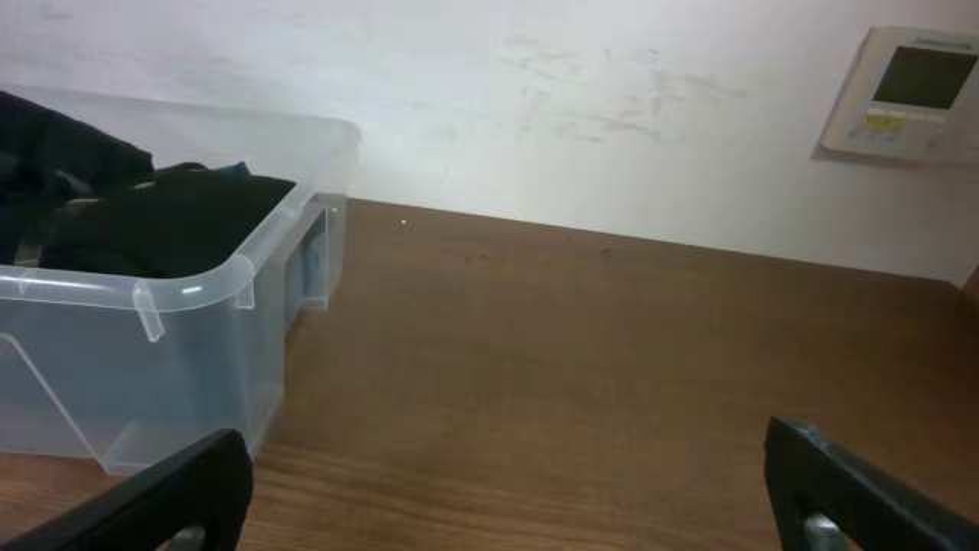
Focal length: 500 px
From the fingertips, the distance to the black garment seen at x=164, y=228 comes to 246 millimetres.
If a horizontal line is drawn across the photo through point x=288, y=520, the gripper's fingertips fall above it.
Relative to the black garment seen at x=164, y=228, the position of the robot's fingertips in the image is lower.
